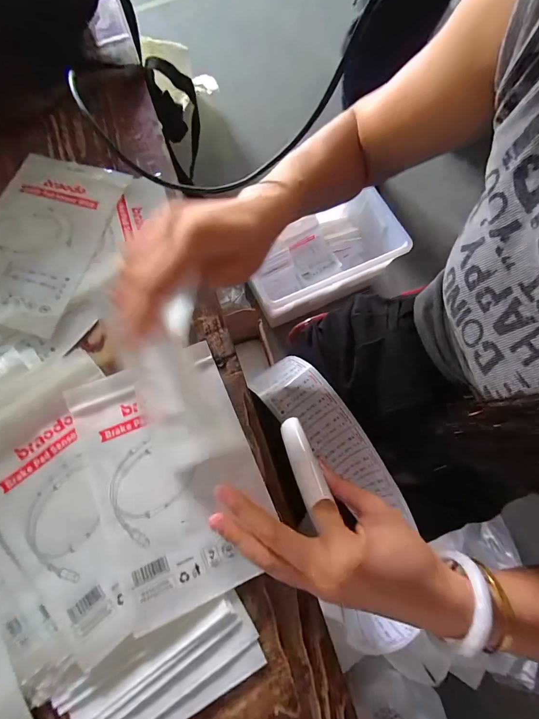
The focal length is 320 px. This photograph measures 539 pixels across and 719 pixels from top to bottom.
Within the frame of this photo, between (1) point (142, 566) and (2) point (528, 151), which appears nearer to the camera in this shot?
(2) point (528, 151)

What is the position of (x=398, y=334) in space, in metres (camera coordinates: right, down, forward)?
(0.169, -0.032, 0.418)

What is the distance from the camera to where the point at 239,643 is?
0.234m

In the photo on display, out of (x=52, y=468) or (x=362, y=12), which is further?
(x=362, y=12)

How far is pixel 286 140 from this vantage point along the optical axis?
6.567ft

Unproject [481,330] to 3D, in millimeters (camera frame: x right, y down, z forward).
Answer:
(160, -21, 242)

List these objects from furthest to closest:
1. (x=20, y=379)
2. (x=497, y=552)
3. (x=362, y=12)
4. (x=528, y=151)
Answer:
(x=497, y=552) > (x=362, y=12) > (x=20, y=379) > (x=528, y=151)

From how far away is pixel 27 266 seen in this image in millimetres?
319

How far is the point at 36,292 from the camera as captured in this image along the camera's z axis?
0.310m

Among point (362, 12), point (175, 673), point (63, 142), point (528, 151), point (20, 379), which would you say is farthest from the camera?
point (362, 12)

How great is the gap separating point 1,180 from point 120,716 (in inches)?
19.87

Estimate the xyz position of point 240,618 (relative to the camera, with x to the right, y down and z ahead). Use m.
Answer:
(-0.023, 0.201, 0.240)

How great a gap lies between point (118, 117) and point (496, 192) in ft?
1.346

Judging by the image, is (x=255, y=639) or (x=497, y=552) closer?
(x=255, y=639)

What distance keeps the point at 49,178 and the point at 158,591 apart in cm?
42.3

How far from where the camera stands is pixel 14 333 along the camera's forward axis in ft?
0.990

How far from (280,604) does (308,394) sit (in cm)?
24.0

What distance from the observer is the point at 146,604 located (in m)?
0.234

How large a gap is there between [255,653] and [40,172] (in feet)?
1.654

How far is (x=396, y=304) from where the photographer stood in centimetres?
44.4

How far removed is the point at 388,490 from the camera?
0.416 metres

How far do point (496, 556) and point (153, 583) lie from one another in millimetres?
986

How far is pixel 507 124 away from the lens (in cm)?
19.8
